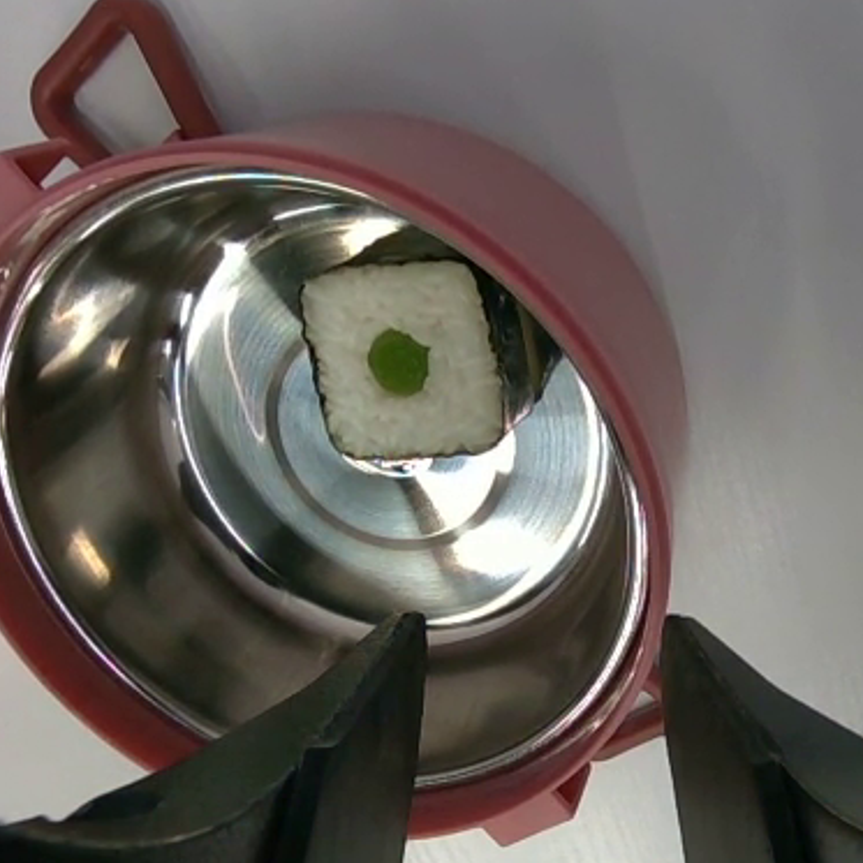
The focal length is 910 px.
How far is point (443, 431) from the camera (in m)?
0.192
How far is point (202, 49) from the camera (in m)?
0.193
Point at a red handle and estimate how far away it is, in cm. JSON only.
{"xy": [121, 15], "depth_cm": 18.9}
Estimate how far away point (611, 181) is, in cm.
19.0
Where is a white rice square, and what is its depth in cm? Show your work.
Location: (426, 299)
Endpoints: (392, 265), (413, 455)
Apparent span = √((413 − 392)² + (455 − 265)²) = 191 px
Physical span ≈ 4.0 cm
Depth = focal length × physical span ÷ apparent span = 910 × 4.0 ÷ 191 = 19.1 cm
